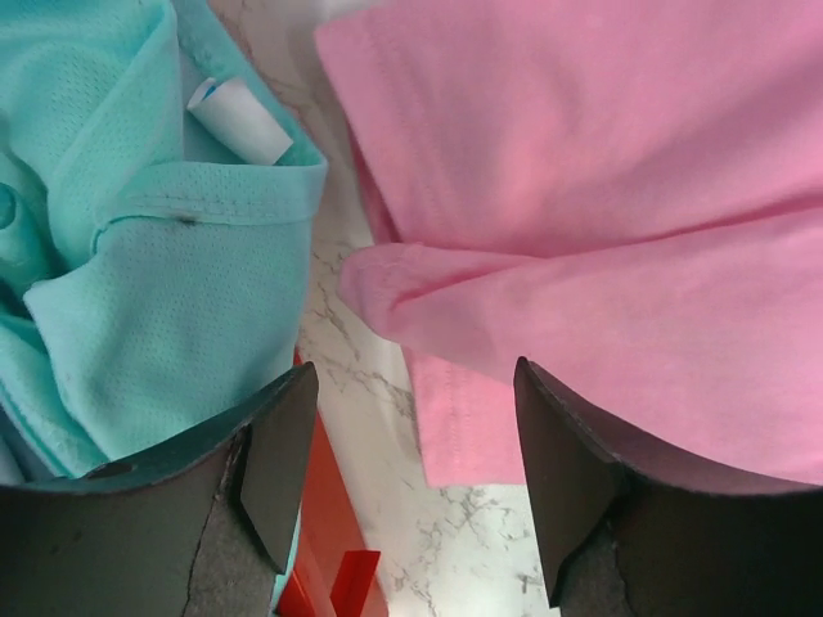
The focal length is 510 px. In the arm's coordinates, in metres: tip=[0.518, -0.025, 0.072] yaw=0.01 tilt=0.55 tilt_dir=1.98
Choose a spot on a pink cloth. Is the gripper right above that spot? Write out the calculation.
Pink cloth: at (593, 172)
Where the gripper would land: (430, 340)
Offset right in the image ≈ 0.049 m
Offset up in the image ≈ 0.053 m
Image right, in the arm's axes = (cos(yaw), sin(yaw)) = (cos(0.01), sin(0.01)) = (1.000, 0.010)
Image up, in the arm's axes = (-sin(yaw), cos(yaw)) = (-0.010, 1.000)
Move = offset right × image right + offset up × image up = 0.049 × (1.000, 0.010) + 0.053 × (-0.010, 1.000) = (0.048, 0.053) m
Goal = tip + move = (0.518, -0.025) + (0.048, 0.053) = (0.566, 0.028) m
Length of the move = √(0.048² + 0.053²) = 0.072 m
Lined up (within 0.02 m)? 0.072 ≥ 0.02, so no
